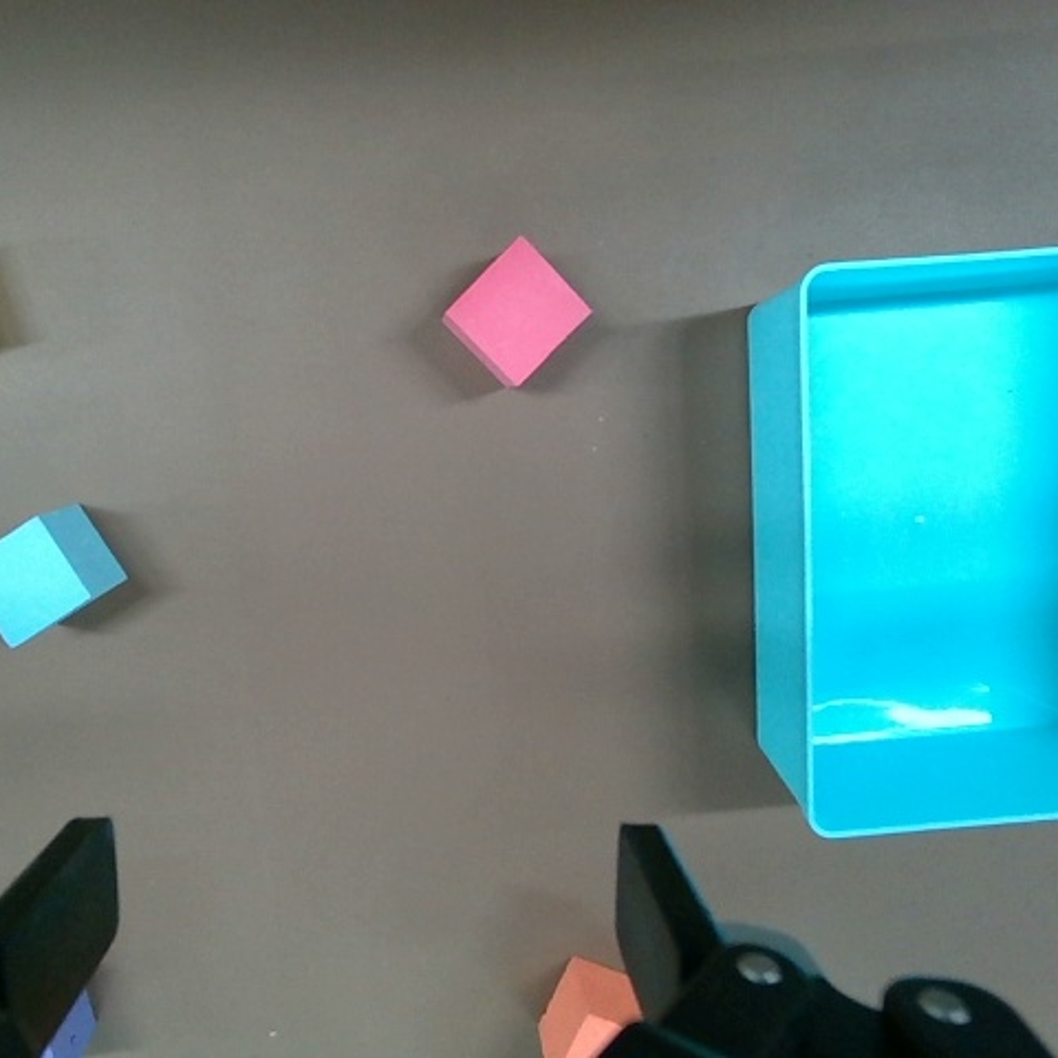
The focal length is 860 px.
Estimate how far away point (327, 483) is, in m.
0.549
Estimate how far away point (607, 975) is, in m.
0.589
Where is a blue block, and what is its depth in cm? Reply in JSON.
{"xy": [51, 567], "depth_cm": 49.2}
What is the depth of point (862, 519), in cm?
55.4
